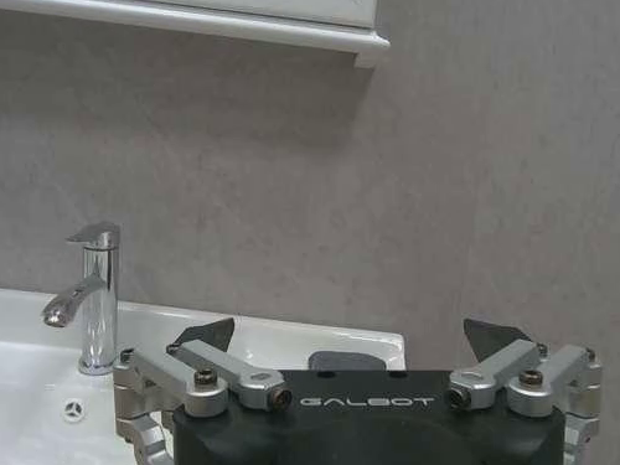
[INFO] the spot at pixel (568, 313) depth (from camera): 0.675 m
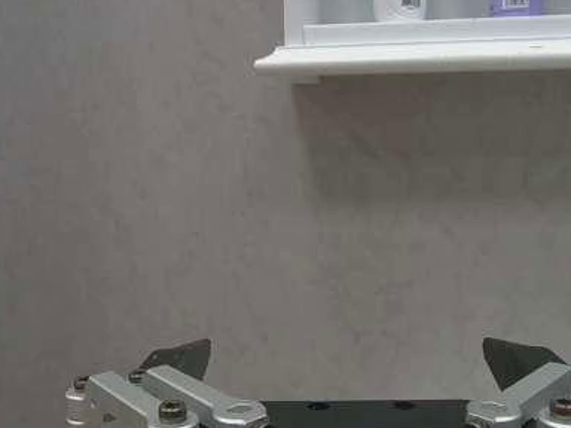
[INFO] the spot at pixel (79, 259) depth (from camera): 0.687 m
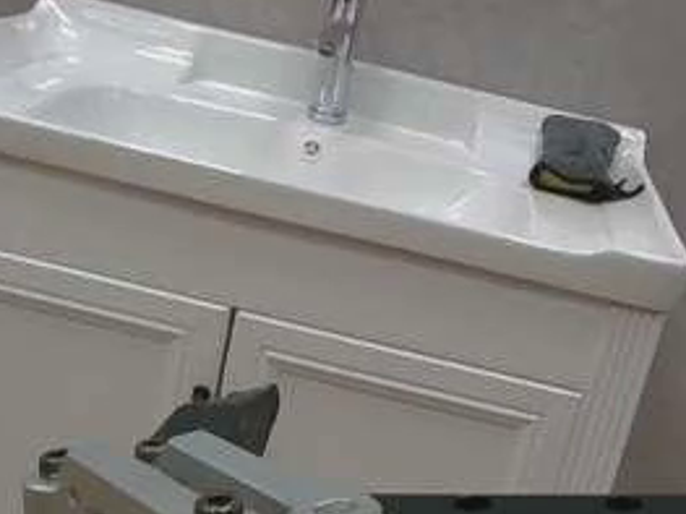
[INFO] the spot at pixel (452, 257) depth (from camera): 0.868 m
